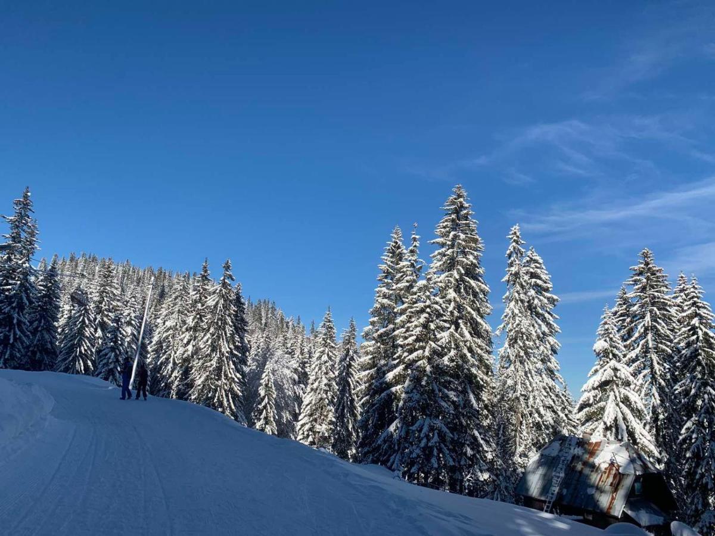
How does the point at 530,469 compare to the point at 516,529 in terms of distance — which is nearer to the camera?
the point at 516,529

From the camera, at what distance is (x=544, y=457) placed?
2286 centimetres

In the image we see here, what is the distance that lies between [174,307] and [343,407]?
29.7m

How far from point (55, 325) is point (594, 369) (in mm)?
49094

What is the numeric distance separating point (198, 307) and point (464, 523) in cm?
4041

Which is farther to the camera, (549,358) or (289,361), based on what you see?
(289,361)

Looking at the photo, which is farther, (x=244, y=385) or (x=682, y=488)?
(x=244, y=385)

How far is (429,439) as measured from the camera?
20.1 m

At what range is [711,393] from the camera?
22.4m

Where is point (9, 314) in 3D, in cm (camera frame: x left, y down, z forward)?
(3026, 406, 3703)

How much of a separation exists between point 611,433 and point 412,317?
12.5 meters

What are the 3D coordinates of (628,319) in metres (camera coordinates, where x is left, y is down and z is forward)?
(-18.28, 3.48, 28.77)

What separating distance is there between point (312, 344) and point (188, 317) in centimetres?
3092

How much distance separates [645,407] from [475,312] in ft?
40.9

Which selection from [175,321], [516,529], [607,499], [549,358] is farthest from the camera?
[175,321]

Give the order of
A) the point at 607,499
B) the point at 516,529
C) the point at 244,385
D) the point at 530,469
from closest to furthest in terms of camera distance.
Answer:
the point at 516,529 < the point at 607,499 < the point at 530,469 < the point at 244,385

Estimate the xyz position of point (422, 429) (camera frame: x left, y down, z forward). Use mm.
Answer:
(-3078, 7633, 20109)

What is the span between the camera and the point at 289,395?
175 ft

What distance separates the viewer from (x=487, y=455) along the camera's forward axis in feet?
74.5

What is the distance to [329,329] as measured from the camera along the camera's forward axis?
44000 millimetres

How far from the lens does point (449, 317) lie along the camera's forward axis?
23.1 m

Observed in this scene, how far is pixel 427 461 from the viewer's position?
789 inches

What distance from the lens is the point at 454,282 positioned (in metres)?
24.3
